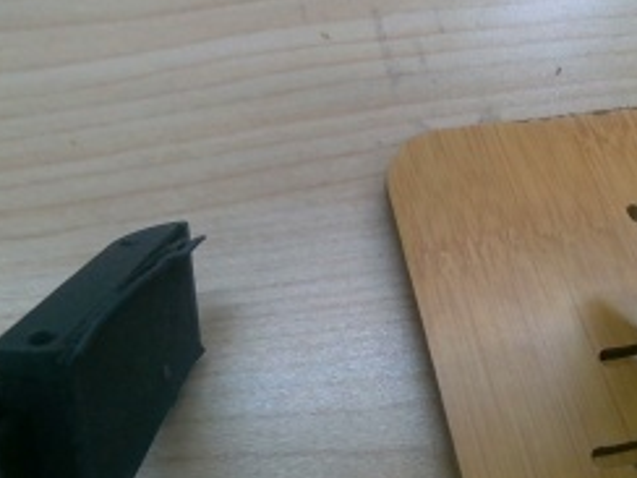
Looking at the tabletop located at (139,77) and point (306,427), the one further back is the tabletop located at (139,77).
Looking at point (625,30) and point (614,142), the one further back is point (625,30).
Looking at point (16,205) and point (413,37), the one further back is point (413,37).
